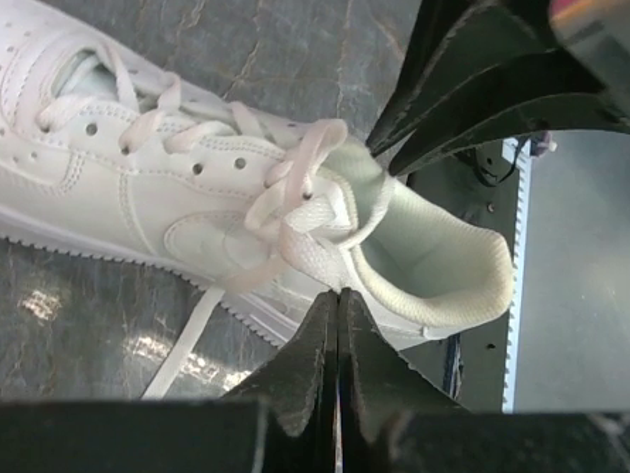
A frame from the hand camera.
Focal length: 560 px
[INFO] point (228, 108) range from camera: 22 centimeters
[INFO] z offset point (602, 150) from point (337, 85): 21 centimeters
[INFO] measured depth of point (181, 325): 27 centimeters
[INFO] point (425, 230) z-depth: 26 centimeters
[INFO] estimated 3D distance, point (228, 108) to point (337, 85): 18 centimeters
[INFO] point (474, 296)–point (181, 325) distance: 14 centimeters
